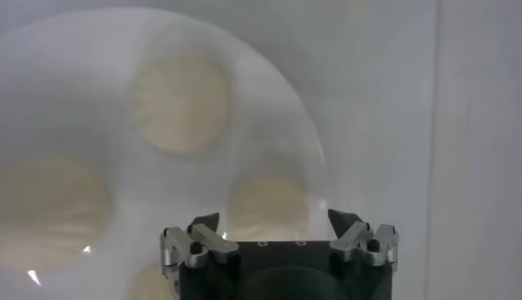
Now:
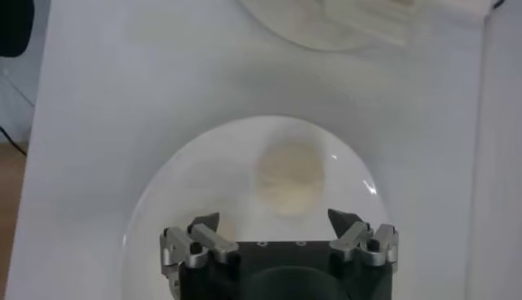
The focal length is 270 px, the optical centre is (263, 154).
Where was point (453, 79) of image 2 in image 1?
out of view
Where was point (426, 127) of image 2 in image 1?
[375, 45]
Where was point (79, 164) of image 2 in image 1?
out of view
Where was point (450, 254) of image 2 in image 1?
[408, 200]
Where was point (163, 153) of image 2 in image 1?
out of view
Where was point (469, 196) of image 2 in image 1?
[428, 131]
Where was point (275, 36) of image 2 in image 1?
out of view
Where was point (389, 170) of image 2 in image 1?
[328, 98]
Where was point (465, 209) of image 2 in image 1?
[424, 147]
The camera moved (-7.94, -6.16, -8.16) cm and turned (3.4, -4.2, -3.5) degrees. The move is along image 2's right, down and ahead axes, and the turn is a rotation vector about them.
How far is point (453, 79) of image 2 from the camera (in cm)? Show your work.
Match in image 1: out of view, so can't triangulate
Depth ~ 41.2 cm
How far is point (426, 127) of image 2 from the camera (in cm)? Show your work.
Match in image 1: (375, 45)
Lens distortion: small
Corrected for the turn = (375, 45) rotated by (-3.4, 4.2, 3.5) degrees = (402, 67)
Parallax in y = 67 - 127 = -60 px
Pixels from centre = 67 - 154 = -87 px
Depth = (focal length * move down - pixels from centre * move ahead) / parallax = (270 * (-6.16) - (-87) * (-8.16)) / (-60) = (-1663.2 - 709.92) / (-60) = -2373.12 / (-60) = 39.6 cm
